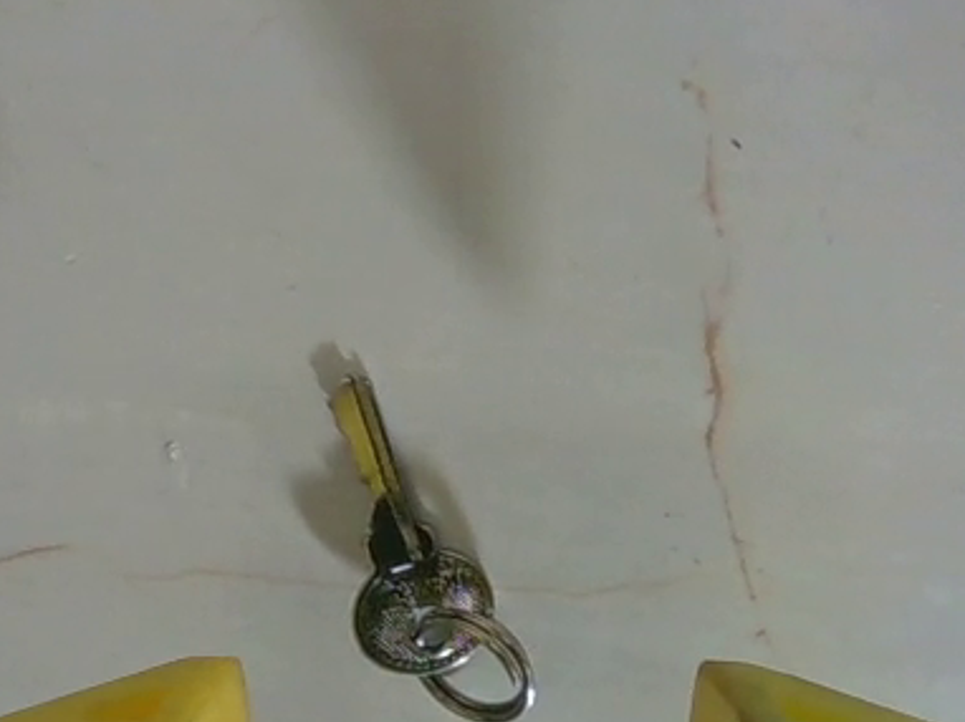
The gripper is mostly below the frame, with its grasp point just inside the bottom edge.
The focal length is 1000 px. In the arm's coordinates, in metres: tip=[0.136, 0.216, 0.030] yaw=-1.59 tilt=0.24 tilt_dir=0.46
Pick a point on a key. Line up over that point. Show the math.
Key: at (395, 531)
Going straight down, the gripper lands at: (487, 620)
Offset right in the image ≈ -0.010 m
Offset up in the image ≈ 0.010 m
Image right, in the arm's axes = (cos(yaw), sin(yaw)) = (cos(-1.59), sin(-1.59)) = (-0.019, -1.000)
Image up, in the arm's axes = (-sin(yaw), cos(yaw)) = (1.000, -0.019)
Move = offset right × image right + offset up × image up = -0.010 × (-0.019, -1.000) + 0.010 × (1.000, -0.019) = (0.010, 0.010) m
New position = tip + move = (0.136, 0.216) + (0.010, 0.010) = (0.146, 0.226) m
Distance to move = √(0.010² + 0.010²) = 0.014 m
Already lined up (within 0.02 m)? 0.014 < 0.02, so yes
